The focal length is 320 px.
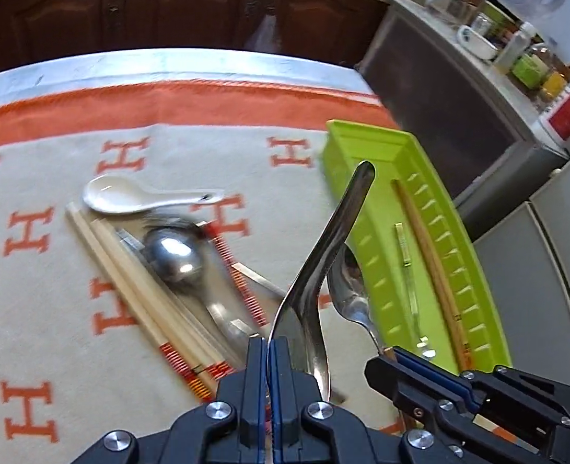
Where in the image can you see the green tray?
(372, 205)

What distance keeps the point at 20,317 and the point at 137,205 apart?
0.442 ft

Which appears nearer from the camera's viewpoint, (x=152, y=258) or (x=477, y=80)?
(x=152, y=258)

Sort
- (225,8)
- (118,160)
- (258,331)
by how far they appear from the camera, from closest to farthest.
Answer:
(258,331), (118,160), (225,8)

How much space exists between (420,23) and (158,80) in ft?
2.305

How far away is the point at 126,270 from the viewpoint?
0.219 meters

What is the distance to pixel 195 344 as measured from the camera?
20.5 cm

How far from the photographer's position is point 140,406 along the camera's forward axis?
176 millimetres

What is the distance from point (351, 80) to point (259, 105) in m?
0.214

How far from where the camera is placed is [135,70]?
363 mm

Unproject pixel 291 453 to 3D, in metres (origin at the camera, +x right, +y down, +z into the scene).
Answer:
(0.003, 0.053, 0.064)

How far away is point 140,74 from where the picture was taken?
359 mm

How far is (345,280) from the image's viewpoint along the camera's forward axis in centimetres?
16.9

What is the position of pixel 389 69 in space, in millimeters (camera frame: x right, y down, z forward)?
(315, -488, 837)

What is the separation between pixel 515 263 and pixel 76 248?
74.3 centimetres

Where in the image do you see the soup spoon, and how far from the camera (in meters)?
(317,278), 0.141 meters

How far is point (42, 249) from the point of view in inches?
8.17

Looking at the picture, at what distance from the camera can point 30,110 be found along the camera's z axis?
0.279 metres

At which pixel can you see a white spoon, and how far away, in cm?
(137, 194), 25.3 cm

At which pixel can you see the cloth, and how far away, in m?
(1, 278), 0.183 m

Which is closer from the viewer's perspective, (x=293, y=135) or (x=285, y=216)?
(x=285, y=216)
